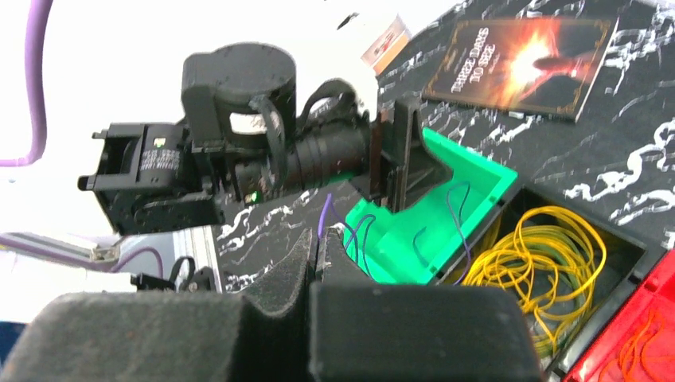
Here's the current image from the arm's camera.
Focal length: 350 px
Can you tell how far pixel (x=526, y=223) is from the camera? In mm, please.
350 millimeters
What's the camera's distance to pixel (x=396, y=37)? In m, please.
0.253 meters
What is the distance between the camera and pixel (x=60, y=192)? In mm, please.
221 millimeters
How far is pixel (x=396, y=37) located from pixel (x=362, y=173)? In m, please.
0.108 meters
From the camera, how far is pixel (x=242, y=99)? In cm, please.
19.7 centimeters
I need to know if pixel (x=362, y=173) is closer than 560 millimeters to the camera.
Yep
